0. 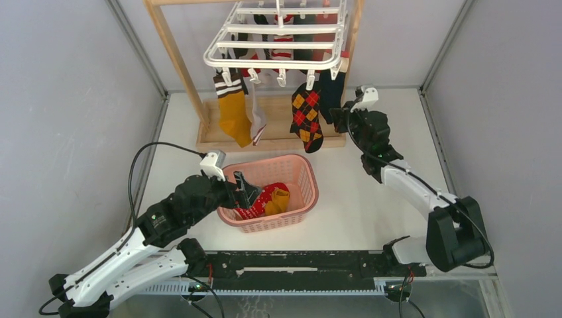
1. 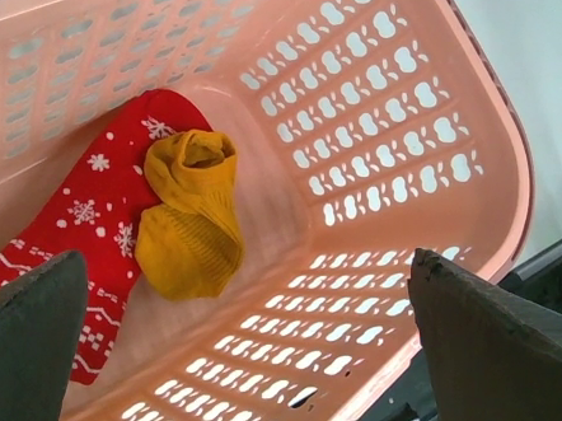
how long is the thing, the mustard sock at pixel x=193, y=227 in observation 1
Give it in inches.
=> That's around 4.3 in.
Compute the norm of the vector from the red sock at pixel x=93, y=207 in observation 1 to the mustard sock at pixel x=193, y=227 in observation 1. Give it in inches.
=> 2.5 in or so.
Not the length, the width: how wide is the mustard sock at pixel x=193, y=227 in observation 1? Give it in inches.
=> I'd estimate 2.4 in.
